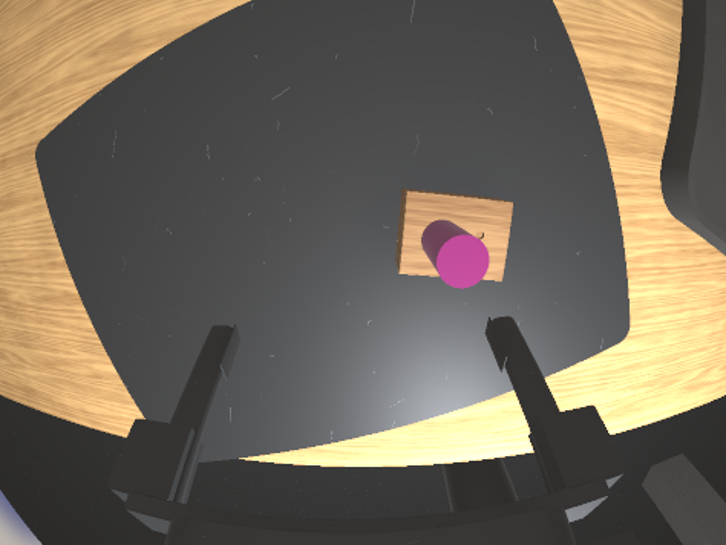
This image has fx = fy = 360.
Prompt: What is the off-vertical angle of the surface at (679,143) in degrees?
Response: 0

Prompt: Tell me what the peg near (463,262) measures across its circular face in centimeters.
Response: 2.7

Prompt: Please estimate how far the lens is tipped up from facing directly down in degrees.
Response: 16

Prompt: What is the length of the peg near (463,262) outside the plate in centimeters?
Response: 5.7

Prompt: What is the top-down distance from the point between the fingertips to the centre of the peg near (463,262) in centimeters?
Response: 5.2

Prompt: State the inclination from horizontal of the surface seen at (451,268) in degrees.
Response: 0

